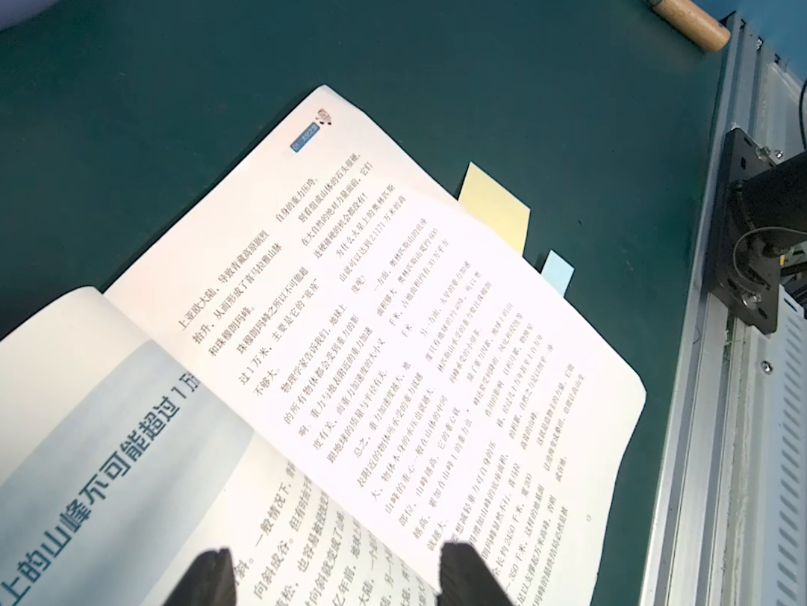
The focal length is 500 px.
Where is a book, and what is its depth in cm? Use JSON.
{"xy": [330, 391], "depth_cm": 21.7}
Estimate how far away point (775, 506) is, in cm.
32.2
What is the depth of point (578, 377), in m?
0.282
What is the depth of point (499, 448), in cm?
24.5
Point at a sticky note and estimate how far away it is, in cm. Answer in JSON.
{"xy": [499, 210], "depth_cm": 30.3}
